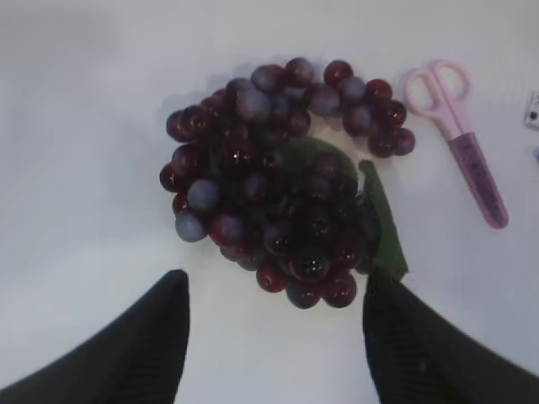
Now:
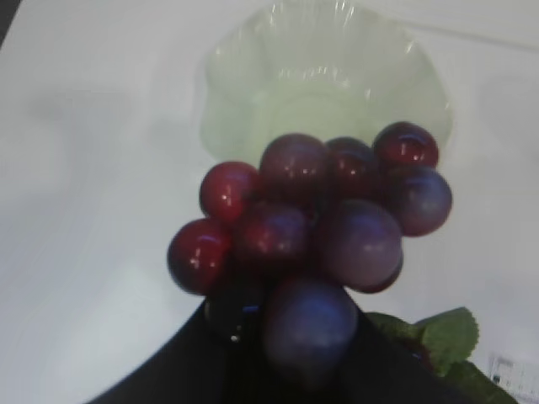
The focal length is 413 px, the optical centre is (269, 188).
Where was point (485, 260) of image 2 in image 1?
out of view
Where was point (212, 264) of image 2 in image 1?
moved
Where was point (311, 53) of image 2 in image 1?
out of view
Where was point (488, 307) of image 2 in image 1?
[536, 37]
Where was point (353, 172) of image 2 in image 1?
moved
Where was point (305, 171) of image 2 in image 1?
moved
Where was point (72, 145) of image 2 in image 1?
out of view
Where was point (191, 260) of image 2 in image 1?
moved
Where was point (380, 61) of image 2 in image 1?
out of view
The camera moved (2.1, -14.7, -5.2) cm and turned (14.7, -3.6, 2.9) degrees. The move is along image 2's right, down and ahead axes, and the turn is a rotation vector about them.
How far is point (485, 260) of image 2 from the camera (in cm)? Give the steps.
In image 1: out of view, so can't triangulate
Depth by eye ≈ 38.5 cm
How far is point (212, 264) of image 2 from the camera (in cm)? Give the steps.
In image 1: it moved, so can't triangulate
Depth by eye ≈ 10.0 cm
